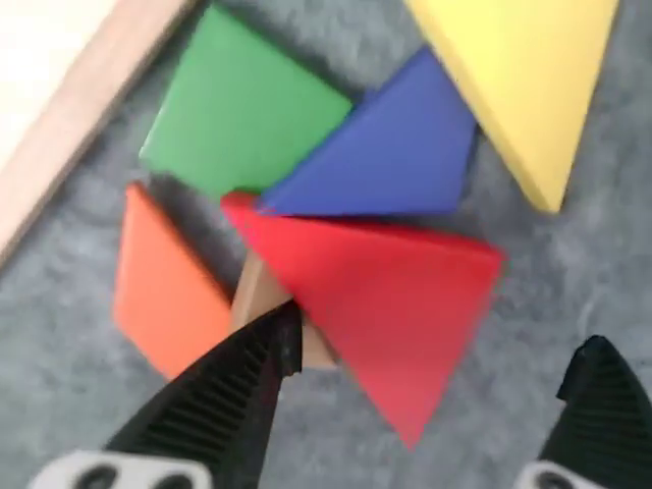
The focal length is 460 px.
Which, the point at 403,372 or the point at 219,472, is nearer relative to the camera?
the point at 219,472

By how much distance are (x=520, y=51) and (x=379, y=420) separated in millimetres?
113

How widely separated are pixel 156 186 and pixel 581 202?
0.356 feet

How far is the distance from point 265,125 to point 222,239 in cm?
3.5

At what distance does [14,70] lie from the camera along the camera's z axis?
104mm

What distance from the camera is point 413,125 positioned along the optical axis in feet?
0.34

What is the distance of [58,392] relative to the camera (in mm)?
146

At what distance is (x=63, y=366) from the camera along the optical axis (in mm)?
142

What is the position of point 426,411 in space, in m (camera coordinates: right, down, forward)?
(0.031, 0.050, 0.134)

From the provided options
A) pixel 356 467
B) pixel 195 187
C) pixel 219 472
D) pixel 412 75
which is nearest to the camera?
pixel 219 472

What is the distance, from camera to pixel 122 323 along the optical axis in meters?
0.12

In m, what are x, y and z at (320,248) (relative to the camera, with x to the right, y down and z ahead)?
(0.000, 0.002, 0.112)

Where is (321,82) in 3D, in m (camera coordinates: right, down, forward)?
(0.000, -0.035, 0.103)

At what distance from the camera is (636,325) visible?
0.13 m

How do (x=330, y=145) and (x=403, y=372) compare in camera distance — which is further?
(x=403, y=372)

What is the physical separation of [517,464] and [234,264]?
118 millimetres

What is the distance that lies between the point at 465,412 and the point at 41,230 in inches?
5.34

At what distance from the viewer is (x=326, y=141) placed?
0.10m

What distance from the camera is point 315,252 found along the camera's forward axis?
113 mm

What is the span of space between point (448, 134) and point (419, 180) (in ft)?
0.04

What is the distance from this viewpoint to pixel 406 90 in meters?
0.10

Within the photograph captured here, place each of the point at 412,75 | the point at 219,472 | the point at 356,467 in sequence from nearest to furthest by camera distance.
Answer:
the point at 219,472, the point at 412,75, the point at 356,467

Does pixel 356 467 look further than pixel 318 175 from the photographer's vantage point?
Yes
